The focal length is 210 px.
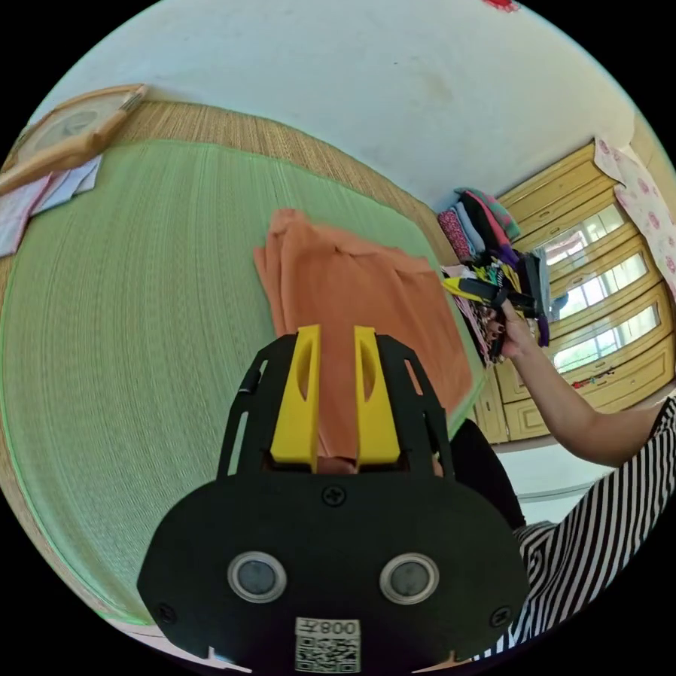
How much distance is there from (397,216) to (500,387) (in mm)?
1808

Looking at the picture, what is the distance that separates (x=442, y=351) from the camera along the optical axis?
0.59m

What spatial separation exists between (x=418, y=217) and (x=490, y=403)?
1.81 metres

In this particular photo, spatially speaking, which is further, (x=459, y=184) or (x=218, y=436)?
(x=459, y=184)

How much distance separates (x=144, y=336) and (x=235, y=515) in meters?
0.27

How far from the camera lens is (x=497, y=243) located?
1098 mm

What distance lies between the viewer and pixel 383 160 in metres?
0.86

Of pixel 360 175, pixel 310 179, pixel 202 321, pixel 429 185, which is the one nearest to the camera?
pixel 202 321

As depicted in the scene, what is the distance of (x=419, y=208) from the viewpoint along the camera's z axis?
116.1cm

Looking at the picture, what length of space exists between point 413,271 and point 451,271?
486mm

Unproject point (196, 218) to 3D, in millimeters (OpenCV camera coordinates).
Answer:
(-236, -200, 272)

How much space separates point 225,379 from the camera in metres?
0.24

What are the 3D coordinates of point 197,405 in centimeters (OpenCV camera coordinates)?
(-16.9, 8.2, 21.4)

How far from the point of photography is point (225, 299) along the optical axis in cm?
27.2

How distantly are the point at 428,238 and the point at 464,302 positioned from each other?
41.0 cm

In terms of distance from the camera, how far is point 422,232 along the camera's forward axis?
0.99m

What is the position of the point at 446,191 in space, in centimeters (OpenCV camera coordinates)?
(79.6, -106.6, 120.9)

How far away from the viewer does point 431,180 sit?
1075 millimetres

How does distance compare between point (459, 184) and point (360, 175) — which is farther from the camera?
point (459, 184)

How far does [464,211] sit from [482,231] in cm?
21.2

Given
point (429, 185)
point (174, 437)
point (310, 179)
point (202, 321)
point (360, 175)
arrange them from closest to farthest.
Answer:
point (174, 437), point (202, 321), point (310, 179), point (360, 175), point (429, 185)

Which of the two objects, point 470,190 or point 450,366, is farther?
point 470,190

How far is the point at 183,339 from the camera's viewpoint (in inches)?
8.90
